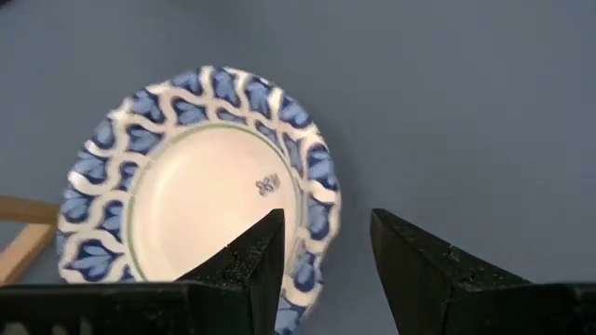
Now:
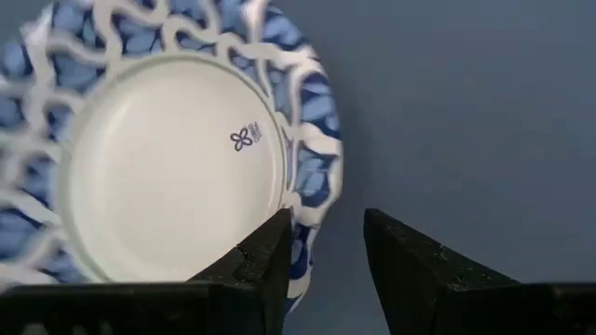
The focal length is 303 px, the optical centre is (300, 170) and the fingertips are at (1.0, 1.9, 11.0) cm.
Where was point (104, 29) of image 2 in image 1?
[165, 109]
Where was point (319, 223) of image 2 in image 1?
[324, 251]
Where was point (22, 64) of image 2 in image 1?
[109, 138]
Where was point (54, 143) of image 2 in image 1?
[125, 191]
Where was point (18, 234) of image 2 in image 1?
[98, 260]
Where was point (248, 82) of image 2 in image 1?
[270, 144]
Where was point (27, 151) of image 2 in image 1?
[106, 198]
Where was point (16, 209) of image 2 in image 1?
[100, 243]
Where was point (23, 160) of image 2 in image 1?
[104, 205]
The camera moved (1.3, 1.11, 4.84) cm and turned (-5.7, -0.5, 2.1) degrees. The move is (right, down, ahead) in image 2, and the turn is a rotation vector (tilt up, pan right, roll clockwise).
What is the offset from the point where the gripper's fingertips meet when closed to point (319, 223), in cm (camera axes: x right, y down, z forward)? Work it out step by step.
In image 1: (324, 251)
Lens distortion: small
With the camera's turn undone = (324, 251) rotated by (5.7, 0.5, -2.1) degrees = (328, 219)
Disparity in x = 328 - 319 = 9 px, too small to triangulate
Depth by eye ≈ 10.4 cm
Right of the camera = (x - centre x) × depth / focal length = (319 - 300) × 10.4 / 303 = 0.7 cm
Down from the camera = (y - centre y) × depth / focal length = (223 - 170) × 10.4 / 303 = 1.8 cm
From the fingertips = (right, down, depth) - fingertips = (0.7, 1.8, 10.4) - (1.0, 1.9, 11.0) = (-0.3, -0.1, -0.6) cm
Would closing now pinch that exact spot? yes
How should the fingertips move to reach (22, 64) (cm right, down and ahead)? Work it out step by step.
In image 1: (109, 138)
Lens distortion: small
With the camera's turn undone = (109, 138) rotated by (5.7, 0.5, -2.1) degrees = (108, 114)
Disparity in x = 108 - 22 = 86 px
Pixels from centre = 108 - 300 = -192 px
Depth = (focal length × move right - pixels from centre × move ahead) / disparity = (303 × 1.3 - (-192) × 4.84) / 86 = (393.9 - (-929.28)) / 86 = 1323.18 / 86 = 15.4 cm
Right of the camera ≈ -14.3 cm
Down from the camera ≈ -5.4 cm
From the fingertips = (right, down, depth) - fingertips = (-14.3, -5.4, 15.4) - (1.0, 1.9, 11.0) = (-15.3, -7.3, 4.4) cm
Would closing now pinch that exact spot? no
